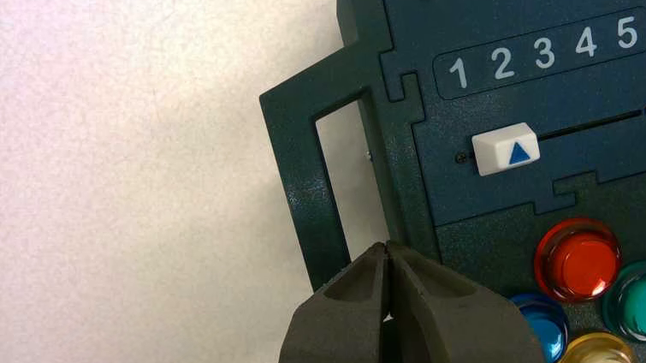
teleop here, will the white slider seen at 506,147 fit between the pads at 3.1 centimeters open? Yes.
